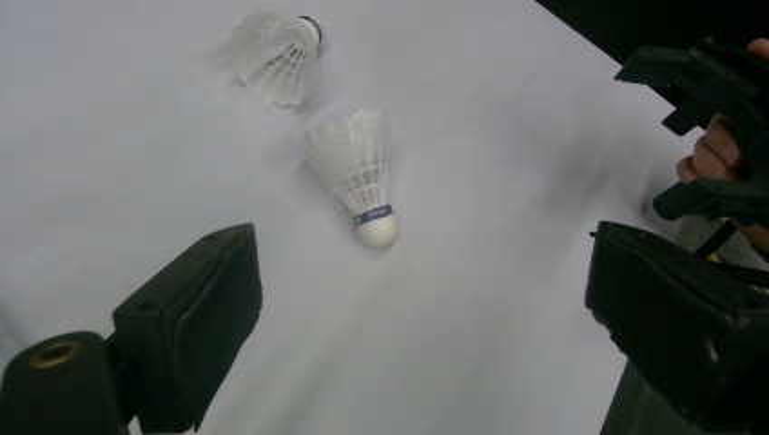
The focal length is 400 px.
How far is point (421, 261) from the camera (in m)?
0.266
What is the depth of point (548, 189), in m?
0.325
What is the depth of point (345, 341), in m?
0.230
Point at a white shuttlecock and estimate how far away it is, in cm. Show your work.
Pixel: (276, 40)
Opposite edges: (230, 51), (318, 65)
Span in the image = √((318 - 230)² + (65 - 51)²) = 89 px
Physical span ≈ 6.5 cm
Distance from the camera = focal length · physical span / span in the image = 400 · 6.5 / 89 = 29.2 cm
